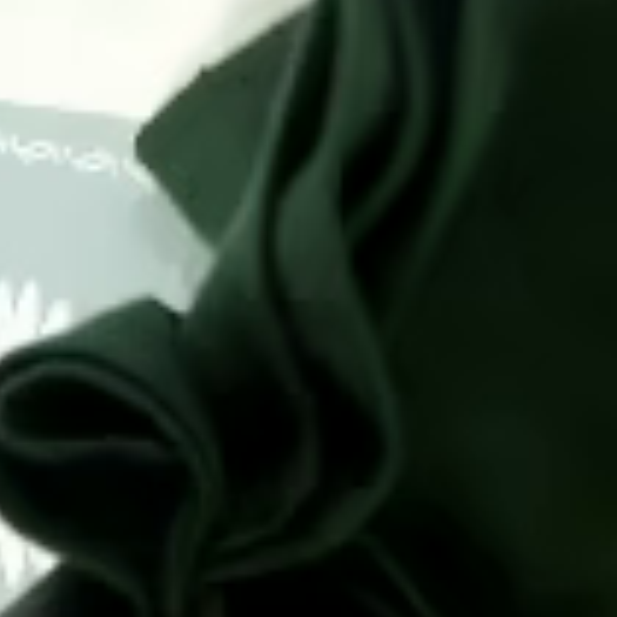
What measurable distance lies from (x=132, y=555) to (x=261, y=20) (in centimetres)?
33.8

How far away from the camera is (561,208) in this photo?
0.379 meters

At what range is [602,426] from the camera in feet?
1.238

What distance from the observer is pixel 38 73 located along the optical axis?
564 millimetres

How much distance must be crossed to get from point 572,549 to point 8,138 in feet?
1.027

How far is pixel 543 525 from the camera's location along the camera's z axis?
1.247ft

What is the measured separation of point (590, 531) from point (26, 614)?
0.842 ft

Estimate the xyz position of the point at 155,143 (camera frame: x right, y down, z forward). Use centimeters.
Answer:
(-5.6, -6.0, 49.0)

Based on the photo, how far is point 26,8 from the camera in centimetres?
56.9

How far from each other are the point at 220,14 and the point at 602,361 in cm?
20.8

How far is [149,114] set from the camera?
0.521 metres

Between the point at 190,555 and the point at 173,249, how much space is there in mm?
334

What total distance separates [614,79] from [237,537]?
9.18 inches

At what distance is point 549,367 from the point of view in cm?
38.0

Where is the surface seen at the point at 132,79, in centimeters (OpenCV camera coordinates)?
(-7.0, -9.1, 52.9)

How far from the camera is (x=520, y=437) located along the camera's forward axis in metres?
0.380

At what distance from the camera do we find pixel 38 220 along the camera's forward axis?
0.560 metres

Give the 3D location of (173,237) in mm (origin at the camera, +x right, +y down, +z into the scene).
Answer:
(-51, -27, 511)
